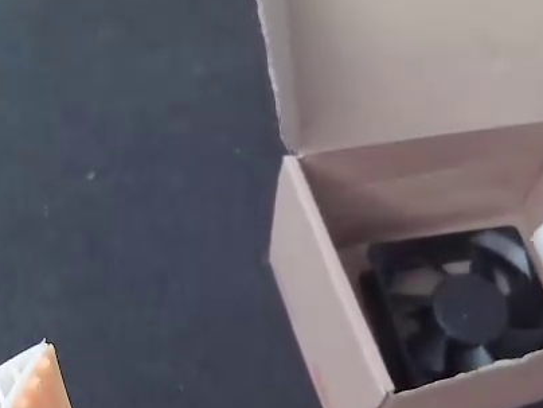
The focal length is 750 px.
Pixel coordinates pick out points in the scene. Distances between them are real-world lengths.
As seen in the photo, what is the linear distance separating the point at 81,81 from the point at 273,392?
0.841 feet

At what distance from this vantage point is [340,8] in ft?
1.106

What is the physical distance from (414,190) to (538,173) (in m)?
0.085

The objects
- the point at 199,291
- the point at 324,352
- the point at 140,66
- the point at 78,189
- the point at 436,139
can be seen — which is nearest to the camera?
the point at 324,352

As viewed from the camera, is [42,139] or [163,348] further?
[42,139]

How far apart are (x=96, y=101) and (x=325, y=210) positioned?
18.7cm

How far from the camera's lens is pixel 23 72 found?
1.617 feet

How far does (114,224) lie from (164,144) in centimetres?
6.8

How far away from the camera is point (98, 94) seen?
48.5 centimetres

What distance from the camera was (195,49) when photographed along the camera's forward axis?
523mm

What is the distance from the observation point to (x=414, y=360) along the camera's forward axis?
370 millimetres

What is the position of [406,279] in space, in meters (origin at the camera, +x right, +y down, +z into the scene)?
(0.075, 0.042, 0.410)

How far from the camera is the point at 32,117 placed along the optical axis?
0.467 meters

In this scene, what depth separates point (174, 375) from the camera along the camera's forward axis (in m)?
0.369

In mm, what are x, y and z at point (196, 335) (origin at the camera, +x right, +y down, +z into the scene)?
(-40, 69, 384)

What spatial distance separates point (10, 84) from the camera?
1.587 ft

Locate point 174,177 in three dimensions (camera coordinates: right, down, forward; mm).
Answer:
(-60, -17, 448)

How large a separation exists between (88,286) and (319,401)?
14.0 cm

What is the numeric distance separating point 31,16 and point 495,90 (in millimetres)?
357

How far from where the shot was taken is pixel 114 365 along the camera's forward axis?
36.8 cm

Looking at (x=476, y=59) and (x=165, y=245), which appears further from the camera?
(x=165, y=245)

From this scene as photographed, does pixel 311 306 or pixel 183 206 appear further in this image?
pixel 183 206

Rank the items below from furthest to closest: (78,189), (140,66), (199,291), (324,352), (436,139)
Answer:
(140,66)
(78,189)
(199,291)
(436,139)
(324,352)
